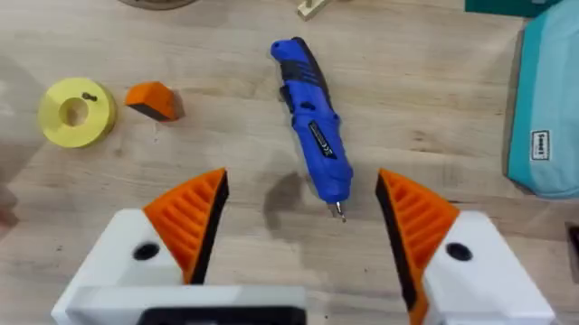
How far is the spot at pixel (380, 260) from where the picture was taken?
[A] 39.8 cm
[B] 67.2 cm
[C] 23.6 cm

[A] 39.8 cm

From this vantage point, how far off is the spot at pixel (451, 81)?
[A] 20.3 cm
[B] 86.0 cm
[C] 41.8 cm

[C] 41.8 cm

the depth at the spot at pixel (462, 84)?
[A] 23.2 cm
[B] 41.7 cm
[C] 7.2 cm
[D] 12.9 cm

[B] 41.7 cm

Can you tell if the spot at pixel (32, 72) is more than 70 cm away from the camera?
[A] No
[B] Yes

[A] No

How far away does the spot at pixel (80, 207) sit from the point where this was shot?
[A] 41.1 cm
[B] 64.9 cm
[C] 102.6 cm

[A] 41.1 cm

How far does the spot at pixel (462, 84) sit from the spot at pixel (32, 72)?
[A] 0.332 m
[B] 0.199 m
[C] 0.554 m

[C] 0.554 m

